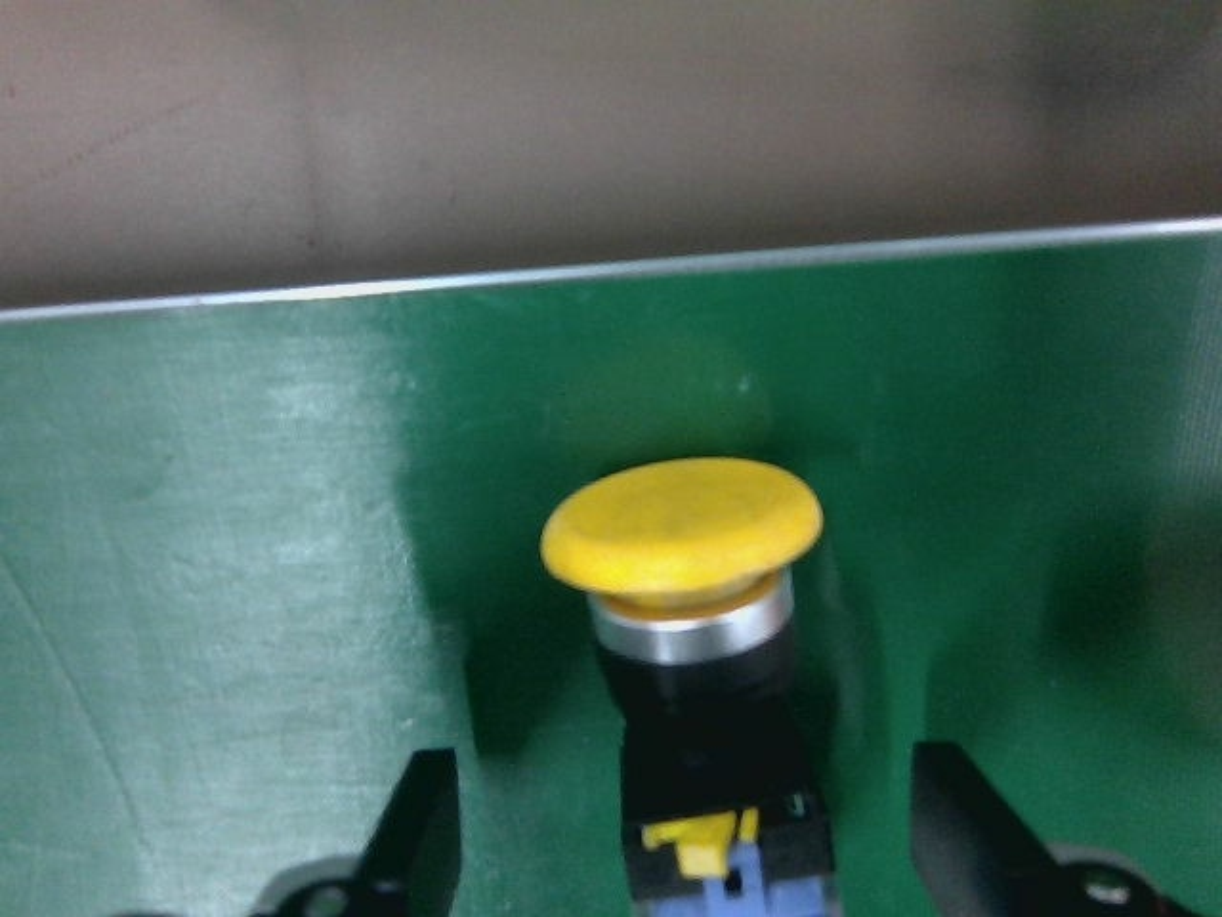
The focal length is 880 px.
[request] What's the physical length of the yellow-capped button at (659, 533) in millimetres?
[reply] Roughly 43 millimetres
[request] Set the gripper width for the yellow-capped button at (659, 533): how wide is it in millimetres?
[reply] Roughly 23 millimetres
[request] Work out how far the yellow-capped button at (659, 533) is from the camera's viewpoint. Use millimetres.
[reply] Roughly 131 millimetres
